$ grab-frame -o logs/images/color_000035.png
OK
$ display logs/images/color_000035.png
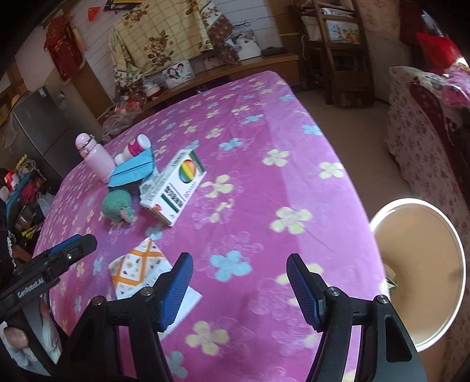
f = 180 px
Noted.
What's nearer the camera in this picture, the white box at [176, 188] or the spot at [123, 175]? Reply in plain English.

It looks like the white box at [176, 188] is nearer.

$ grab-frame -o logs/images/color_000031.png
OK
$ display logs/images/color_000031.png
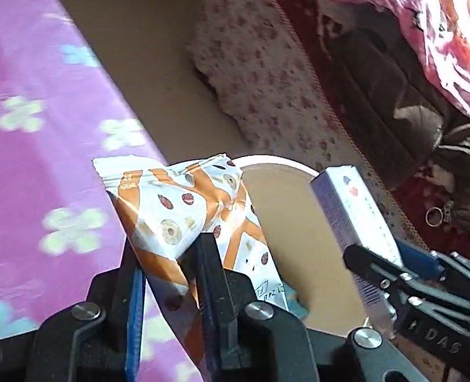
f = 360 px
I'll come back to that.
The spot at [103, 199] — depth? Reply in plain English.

22.7 centimeters.

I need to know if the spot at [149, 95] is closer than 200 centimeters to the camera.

Yes

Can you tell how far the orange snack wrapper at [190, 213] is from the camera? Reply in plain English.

I'd say 12.1 centimeters.

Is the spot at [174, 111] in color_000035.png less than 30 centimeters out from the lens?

No

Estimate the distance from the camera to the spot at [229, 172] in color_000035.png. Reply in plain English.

26.3 centimeters.

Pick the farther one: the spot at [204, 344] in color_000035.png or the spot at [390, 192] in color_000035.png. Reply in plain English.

I think the spot at [390, 192] in color_000035.png.

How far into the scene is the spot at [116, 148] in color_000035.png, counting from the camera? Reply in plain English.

60.5 centimeters.

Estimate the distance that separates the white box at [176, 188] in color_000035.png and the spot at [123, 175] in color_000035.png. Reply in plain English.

approx 14.4 centimeters

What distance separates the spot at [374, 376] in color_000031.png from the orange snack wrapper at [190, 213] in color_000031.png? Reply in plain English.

About 8.0 centimeters, straight-line.

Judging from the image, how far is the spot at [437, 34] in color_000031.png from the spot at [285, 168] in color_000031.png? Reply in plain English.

43.0 centimeters or so.

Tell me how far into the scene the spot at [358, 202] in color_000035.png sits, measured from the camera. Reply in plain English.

Approximately 17.4 centimeters.

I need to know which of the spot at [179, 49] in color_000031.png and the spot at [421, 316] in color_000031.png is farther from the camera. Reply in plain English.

Farther: the spot at [179, 49] in color_000031.png

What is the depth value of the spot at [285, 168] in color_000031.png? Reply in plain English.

Somewhere near 44.8 centimeters.

